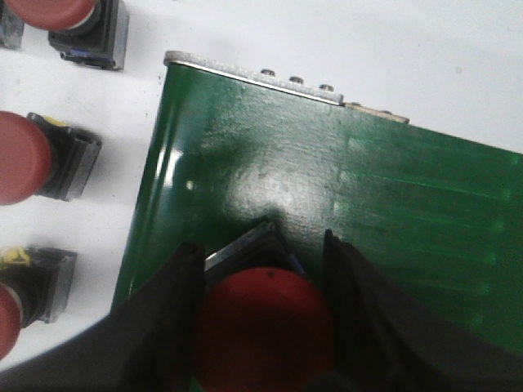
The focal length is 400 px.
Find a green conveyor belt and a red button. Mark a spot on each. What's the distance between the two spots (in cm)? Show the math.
Green conveyor belt: pixel (385, 204), depth ≈ 18.4 cm
Red button: pixel (263, 327), depth ≈ 10.8 cm
Offset in the image plane ≈ 6.3 cm
Depth offset = 18.4 - 10.8 = 7.6 cm
Distance = √(offset in the image plane² + depth offset²) = √(6.3² + 7.6²) = 9.9 cm
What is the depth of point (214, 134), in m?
0.18
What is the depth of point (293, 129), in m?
0.18
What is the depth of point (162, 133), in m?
0.18
